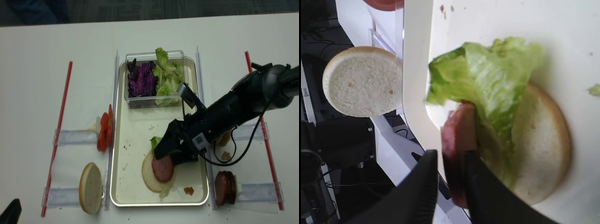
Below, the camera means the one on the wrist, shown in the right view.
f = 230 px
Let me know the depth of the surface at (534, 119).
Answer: Roughly 11.9 cm.
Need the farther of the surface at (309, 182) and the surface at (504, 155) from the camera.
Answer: The surface at (309, 182).
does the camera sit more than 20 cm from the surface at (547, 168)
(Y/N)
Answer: N.
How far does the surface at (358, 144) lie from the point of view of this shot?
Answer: Roughly 41.8 cm.
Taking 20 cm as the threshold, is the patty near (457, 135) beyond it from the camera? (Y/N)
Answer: N.
